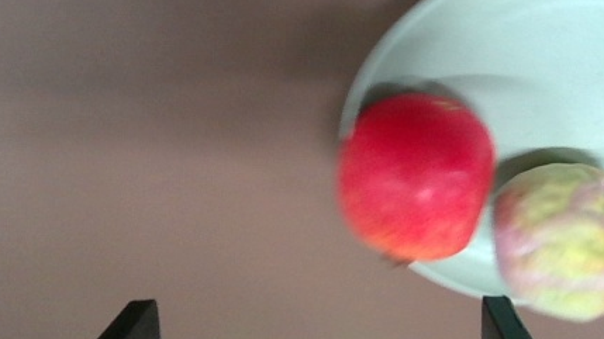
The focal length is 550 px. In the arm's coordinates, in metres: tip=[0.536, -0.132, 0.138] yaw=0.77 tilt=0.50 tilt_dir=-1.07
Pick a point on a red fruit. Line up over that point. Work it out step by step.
Red fruit: at (417, 155)
Where the gripper would land: (369, 85)
Gap right in the image ≈ 0.026 m
Gap up in the image ≈ -0.010 m
Image right, in the arm's axes = (cos(yaw), sin(yaw)) = (cos(0.77), sin(0.77)) = (0.718, 0.696)
Image up, in the arm's axes = (-sin(yaw), cos(yaw)) = (-0.696, 0.718)
Move = gap right × image right + gap up × image up = 0.026 × (0.718, 0.696) + (-0.010) × (-0.696, 0.718) = (0.026, 0.011) m
New position = tip + move = (0.536, -0.132) + (0.026, 0.011) = (0.562, -0.121) m
Distance to move = √(0.026² + 0.011²) = 0.028 m
Lined up before the move (within 0.02 m)? 0.028 ≥ 0.02, so no
